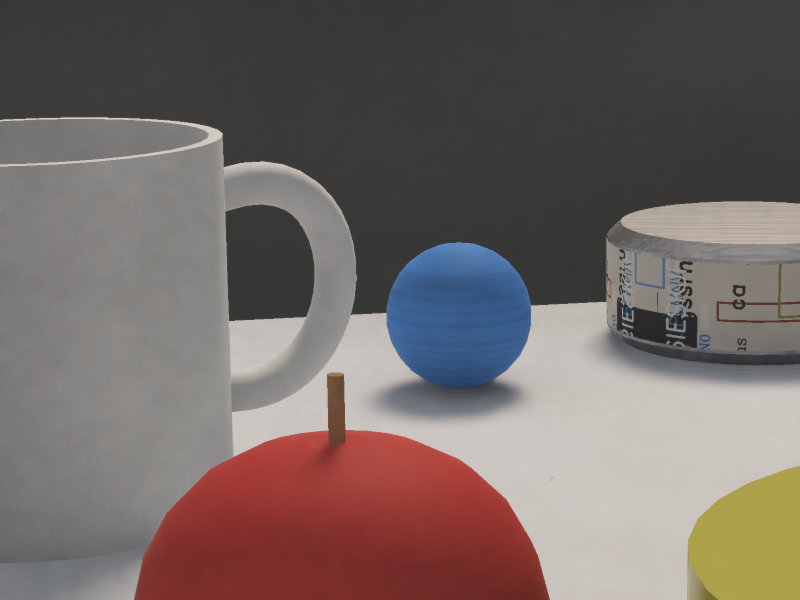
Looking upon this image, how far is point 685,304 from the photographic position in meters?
0.583

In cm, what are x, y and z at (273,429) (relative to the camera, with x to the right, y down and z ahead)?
(-3.2, 3.3, 52.5)

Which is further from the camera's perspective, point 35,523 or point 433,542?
point 35,523

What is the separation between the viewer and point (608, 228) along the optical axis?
0.971m

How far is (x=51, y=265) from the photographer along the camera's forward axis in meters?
0.414

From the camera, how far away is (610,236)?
613mm

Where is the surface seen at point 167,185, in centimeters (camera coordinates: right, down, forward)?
(-4.8, -2.4, 42.5)

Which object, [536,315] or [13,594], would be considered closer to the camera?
[13,594]

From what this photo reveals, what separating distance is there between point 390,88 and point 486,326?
1.348 feet

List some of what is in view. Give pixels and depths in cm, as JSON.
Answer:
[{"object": "mug", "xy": [133, 323], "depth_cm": 42.4}]

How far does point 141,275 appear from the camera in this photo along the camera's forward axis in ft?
1.390

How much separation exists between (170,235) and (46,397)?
1.66 inches

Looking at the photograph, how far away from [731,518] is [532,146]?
67.3 cm

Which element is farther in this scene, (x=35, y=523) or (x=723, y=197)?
(x=723, y=197)

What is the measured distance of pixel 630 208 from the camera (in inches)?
38.21

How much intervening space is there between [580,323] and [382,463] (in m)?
0.355

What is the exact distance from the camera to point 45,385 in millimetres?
419

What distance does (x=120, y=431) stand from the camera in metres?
0.426
